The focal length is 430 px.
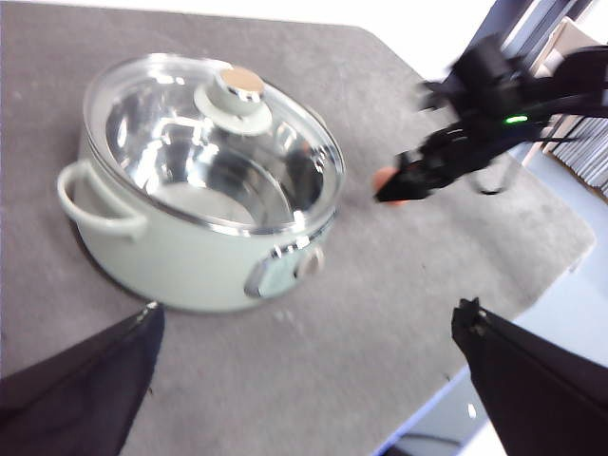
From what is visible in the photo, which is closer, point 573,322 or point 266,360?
point 266,360

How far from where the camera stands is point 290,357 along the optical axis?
434 mm

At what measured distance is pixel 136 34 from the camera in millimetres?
731

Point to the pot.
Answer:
[195, 214]

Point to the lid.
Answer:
(211, 133)

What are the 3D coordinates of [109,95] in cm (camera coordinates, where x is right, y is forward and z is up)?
(-18.2, 39.2, 12.0)

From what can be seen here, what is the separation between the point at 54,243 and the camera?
426 mm

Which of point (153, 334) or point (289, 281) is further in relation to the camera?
point (289, 281)

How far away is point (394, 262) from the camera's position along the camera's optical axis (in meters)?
0.587

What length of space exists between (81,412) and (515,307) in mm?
633

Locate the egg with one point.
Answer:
(384, 176)

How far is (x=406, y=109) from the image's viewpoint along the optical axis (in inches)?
36.57

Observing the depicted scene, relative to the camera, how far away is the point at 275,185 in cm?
51.7

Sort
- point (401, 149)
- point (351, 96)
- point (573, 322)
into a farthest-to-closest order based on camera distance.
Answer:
1. point (573, 322)
2. point (351, 96)
3. point (401, 149)

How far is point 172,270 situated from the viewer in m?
0.360

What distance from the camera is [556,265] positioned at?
2.405 feet

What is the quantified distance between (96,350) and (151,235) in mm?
251

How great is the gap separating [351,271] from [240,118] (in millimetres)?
254

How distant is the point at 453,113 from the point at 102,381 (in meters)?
0.460

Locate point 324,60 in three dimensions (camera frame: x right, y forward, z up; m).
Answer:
(0.029, 0.944, 0.368)
